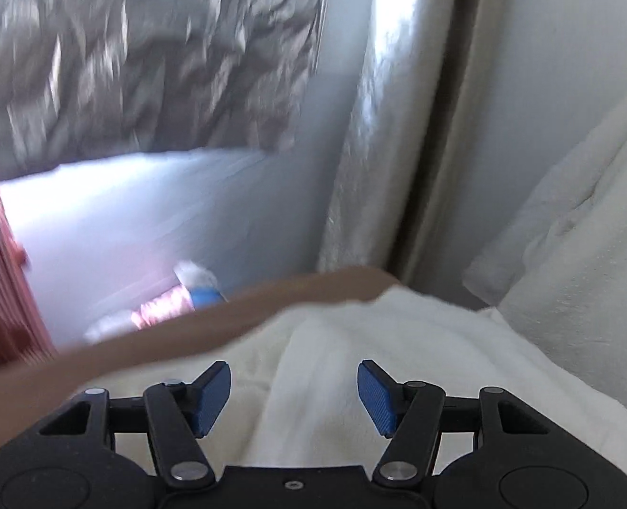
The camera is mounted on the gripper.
Between the spot at (397, 259) and the spot at (43, 252), the one closer to the camera is the spot at (43, 252).
The estimated depth of the spot at (361, 284) from the camera is 405 mm.
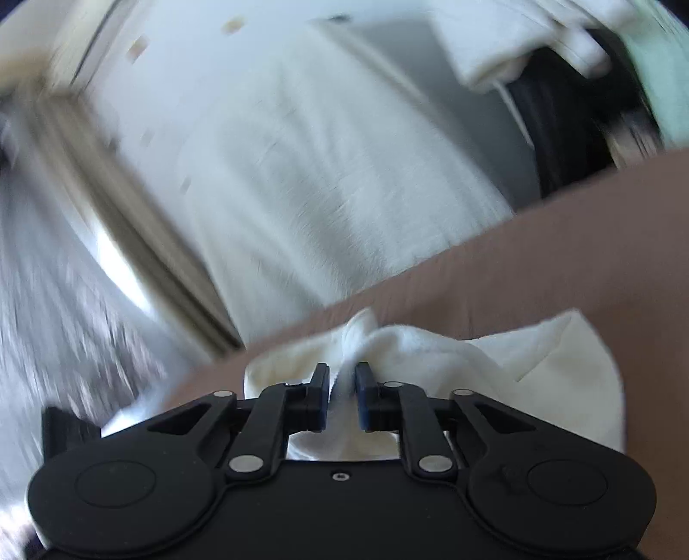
Between the spot at (322, 270) and the spot at (254, 415), the one closer to the camera is the spot at (254, 415).
The estimated depth of the spot at (292, 101) from the camera is 622 mm.
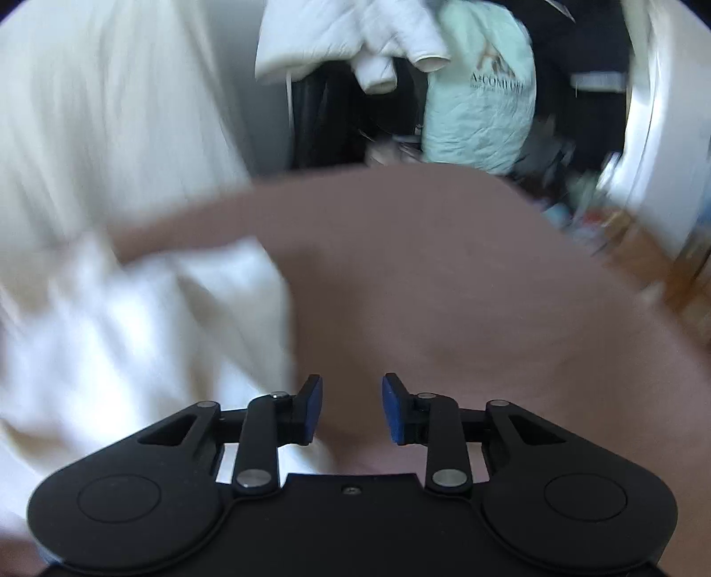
Between the spot at (456, 439) and the spot at (518, 154), the one closer to the camera is the spot at (456, 439).
The estimated depth of the spot at (258, 189) from the camera is 520 mm.
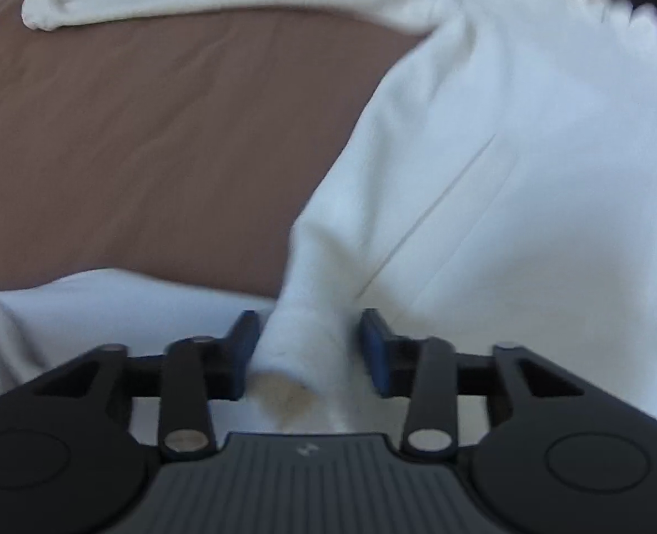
Between the spot at (26, 529) and the spot at (251, 179), the one closer to the camera is the spot at (26, 529).
The estimated depth of the spot at (18, 409) from the camera is 59 mm.
